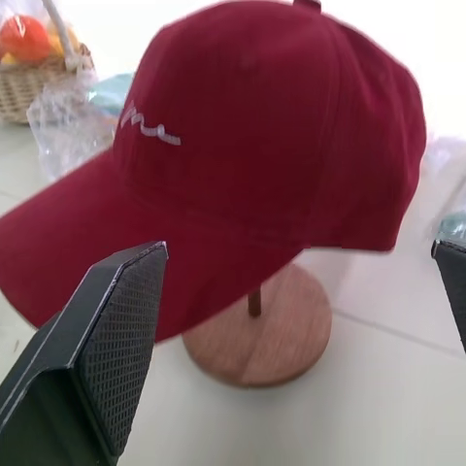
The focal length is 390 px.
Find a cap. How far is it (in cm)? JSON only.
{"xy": [269, 143], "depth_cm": 16.5}
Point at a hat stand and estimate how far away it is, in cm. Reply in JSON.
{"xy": [271, 337], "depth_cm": 32.5}
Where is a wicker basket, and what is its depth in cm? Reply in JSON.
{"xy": [14, 84], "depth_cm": 65.0}
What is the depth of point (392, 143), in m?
0.172
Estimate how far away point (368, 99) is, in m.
0.170
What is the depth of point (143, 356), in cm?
8.4
